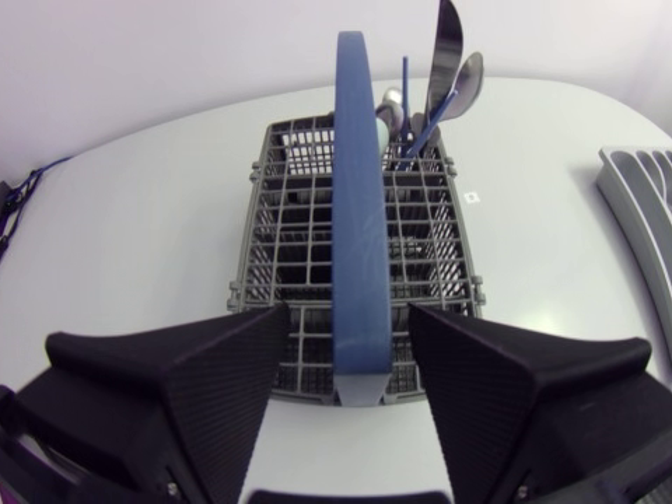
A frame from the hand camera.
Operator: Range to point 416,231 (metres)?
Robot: 0.241
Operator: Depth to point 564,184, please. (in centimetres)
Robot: 35.6
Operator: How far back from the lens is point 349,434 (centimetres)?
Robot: 24.8
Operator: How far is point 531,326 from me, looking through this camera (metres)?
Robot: 0.277
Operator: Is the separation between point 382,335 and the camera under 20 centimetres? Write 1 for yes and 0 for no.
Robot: 1
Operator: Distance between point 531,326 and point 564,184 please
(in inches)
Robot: 8.9
